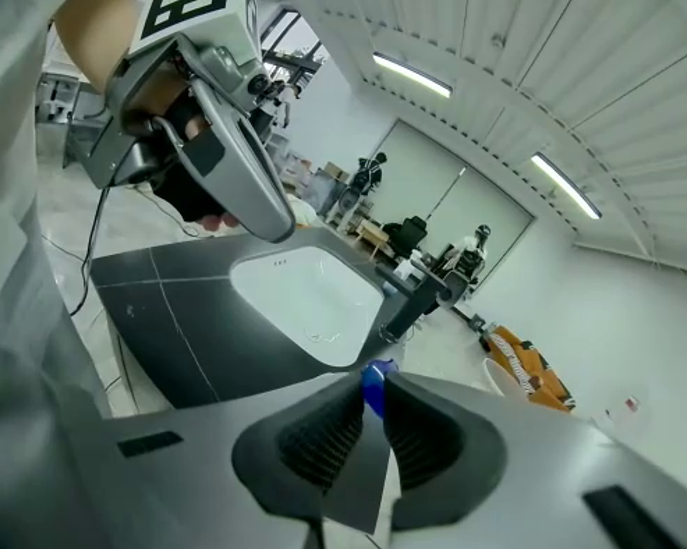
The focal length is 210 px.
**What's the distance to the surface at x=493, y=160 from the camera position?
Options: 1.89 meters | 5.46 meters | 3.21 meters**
3.21 meters

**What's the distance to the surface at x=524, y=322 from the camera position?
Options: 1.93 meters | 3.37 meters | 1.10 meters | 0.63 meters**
3.37 meters

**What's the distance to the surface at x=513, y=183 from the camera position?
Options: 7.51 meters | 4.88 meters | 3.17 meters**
3.17 meters

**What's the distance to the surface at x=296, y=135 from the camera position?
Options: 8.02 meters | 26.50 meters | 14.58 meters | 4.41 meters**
4.41 meters

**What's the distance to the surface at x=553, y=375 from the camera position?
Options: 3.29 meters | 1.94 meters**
1.94 meters

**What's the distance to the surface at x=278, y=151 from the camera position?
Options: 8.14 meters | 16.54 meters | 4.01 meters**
4.01 meters

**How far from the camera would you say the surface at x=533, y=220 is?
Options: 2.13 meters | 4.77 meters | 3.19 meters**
3.19 meters

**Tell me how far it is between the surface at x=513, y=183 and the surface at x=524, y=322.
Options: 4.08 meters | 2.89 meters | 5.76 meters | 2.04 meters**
2.89 meters

